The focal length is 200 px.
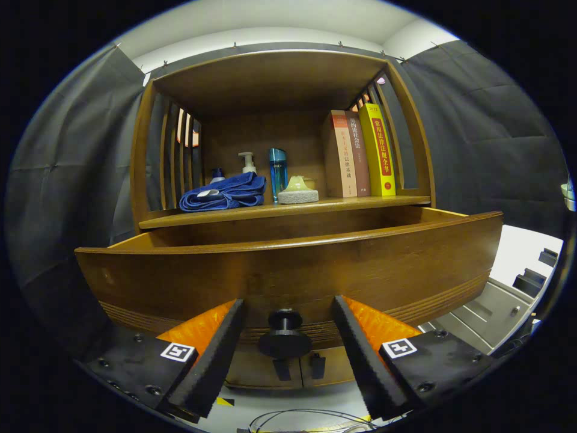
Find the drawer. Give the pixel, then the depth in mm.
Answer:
(292, 273), 138 mm

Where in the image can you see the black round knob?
(285, 336)

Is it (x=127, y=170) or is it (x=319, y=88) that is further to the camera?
(x=127, y=170)

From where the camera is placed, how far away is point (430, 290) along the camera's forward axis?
0.482 feet

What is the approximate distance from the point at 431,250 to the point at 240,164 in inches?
25.15

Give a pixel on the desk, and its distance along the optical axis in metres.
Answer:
(351, 202), 0.304 metres

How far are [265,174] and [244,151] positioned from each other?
0.123 metres

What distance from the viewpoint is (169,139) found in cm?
42.7

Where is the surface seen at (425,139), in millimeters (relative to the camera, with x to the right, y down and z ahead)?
(266, -174, 284)

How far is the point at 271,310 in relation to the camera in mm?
142

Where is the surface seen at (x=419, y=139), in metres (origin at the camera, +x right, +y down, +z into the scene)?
(0.256, -0.177, 0.294)

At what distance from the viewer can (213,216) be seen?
0.305 metres

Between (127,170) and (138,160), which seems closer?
(138,160)

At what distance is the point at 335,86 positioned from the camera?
46.3 centimetres

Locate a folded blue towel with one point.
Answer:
(225,193)

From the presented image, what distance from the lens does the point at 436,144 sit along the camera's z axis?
0.890m

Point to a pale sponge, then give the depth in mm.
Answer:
(297,193), 358 mm

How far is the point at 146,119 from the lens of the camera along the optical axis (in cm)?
29.5

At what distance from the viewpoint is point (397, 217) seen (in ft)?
1.197

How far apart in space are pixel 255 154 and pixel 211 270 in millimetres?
597

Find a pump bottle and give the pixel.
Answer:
(247, 162)

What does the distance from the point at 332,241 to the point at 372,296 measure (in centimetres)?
7.1

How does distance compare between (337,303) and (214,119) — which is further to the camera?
(214,119)
